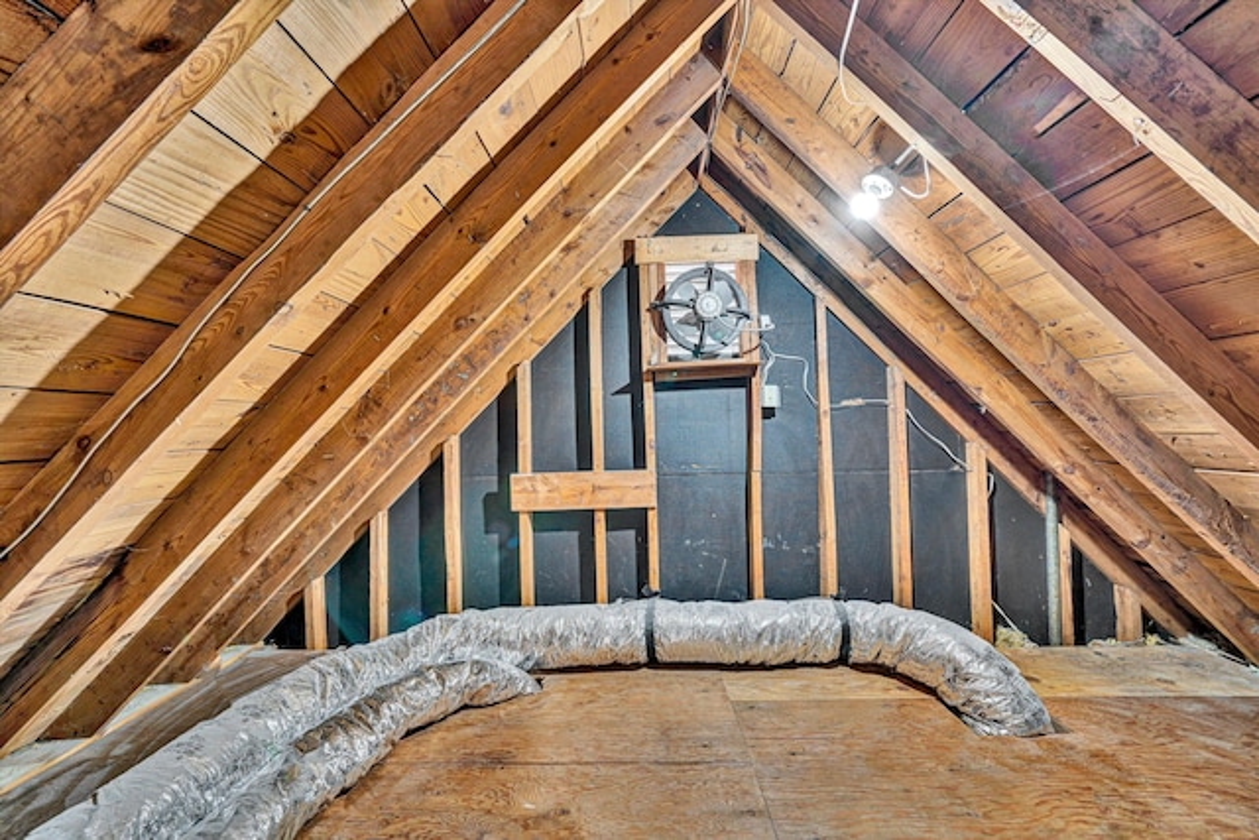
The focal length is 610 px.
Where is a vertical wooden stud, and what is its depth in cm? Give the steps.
Position in the image: (754, 445)
Edges: (746, 260), (758, 595)
Size in pixels = sqrt((758 - 746)**2 + (595 - 260)**2) = 335 px
Real size ~ 132.7 cm
Depth = focal length * real size / size in pixels = 610 * 132.7 / 335 = 241.6 cm
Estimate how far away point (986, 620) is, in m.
2.442
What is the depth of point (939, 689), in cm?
206.4
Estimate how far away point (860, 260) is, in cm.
211.7
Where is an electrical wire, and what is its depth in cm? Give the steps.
Position in the image: (862, 404)
Edges: (762, 349), (992, 479)
Size in pixels = sqrt((992 - 762)**2 + (479 - 349)**2) = 264 px
Real size ~ 107.7 cm
Depth = focal length * real size / size in pixels = 610 * 107.7 / 264 = 248.9 cm
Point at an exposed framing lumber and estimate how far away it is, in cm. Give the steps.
Position in the image: (418, 404)
Edges: (81, 717), (713, 73)
Size in pixels = sqrt((713 - 81)**2 + (717 - 73)**2) = 902 px
Real size ~ 320.0 cm
Depth = focal length * real size / size in pixels = 610 * 320.0 / 902 = 216.4 cm
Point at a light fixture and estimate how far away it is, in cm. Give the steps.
Position in the image: (884, 187)
Edges: (850, 211), (925, 158)
Size in pixels = sqrt((925 - 850)**2 + (211 - 158)**2) = 92 px
Real size ~ 26.1 cm
Depth = focal length * real size / size in pixels = 610 * 26.1 / 92 = 173.1 cm
